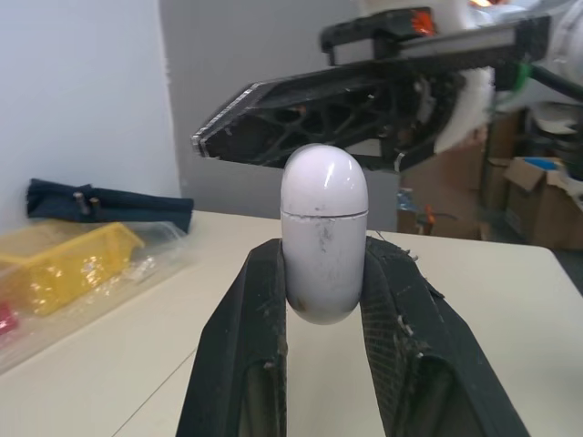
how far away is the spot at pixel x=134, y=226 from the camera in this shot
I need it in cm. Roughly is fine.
about 54cm
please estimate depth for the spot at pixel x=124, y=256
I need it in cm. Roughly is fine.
about 49cm
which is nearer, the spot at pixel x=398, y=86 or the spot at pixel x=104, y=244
the spot at pixel x=398, y=86
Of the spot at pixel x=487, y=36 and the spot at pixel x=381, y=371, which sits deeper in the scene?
the spot at pixel x=487, y=36
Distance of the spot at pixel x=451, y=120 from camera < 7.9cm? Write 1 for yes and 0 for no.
0
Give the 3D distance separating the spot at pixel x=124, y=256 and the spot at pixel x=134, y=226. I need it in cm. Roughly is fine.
about 7cm
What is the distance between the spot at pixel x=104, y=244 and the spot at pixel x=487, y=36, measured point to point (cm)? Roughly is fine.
about 48cm
